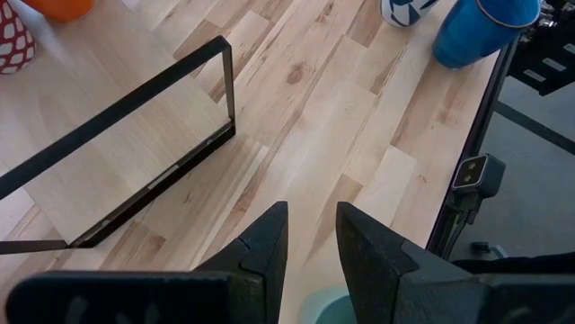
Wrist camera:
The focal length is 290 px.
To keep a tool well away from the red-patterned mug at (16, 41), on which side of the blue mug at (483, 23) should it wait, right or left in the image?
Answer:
right
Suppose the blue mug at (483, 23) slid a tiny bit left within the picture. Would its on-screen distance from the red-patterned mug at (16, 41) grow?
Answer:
no
